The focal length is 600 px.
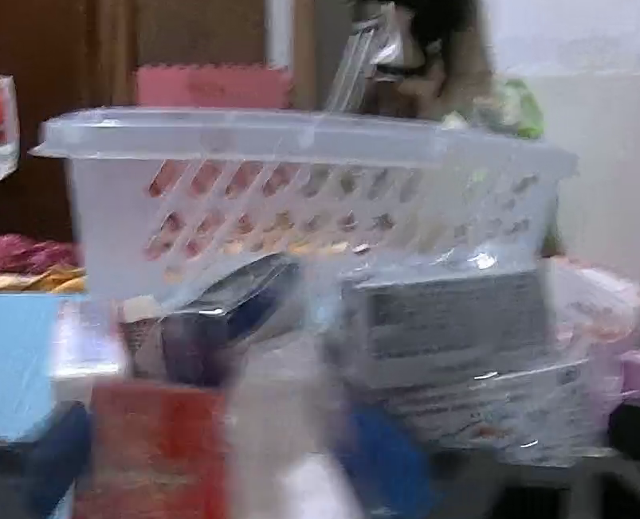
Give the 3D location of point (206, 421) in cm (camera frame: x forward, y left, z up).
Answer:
(13.5, 2.6, -3.8)

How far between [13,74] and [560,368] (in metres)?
2.421

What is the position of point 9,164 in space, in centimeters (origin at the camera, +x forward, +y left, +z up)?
(211.4, 121.9, 39.2)

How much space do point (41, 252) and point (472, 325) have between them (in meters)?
1.191

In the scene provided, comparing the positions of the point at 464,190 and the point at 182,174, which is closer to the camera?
the point at 182,174

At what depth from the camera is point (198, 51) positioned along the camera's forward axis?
272.3 centimetres

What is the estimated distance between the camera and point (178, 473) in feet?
0.413

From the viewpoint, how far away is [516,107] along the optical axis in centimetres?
117.2

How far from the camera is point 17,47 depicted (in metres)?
2.049

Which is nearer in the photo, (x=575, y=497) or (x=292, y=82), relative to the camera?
(x=575, y=497)

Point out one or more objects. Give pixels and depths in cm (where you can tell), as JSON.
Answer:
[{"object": "white lattice basket", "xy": [304, 199], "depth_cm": 26.4}, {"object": "white packet", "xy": [288, 454]}, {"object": "red packet", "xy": [153, 478], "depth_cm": 12.4}]

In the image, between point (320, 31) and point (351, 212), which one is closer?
point (351, 212)

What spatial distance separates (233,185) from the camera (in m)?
0.252

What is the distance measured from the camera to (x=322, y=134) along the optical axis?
0.813 ft

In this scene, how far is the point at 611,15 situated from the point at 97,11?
2.184 meters

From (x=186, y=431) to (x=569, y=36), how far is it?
3.679 feet

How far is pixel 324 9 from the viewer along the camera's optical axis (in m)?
2.702

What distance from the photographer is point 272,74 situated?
2782 millimetres
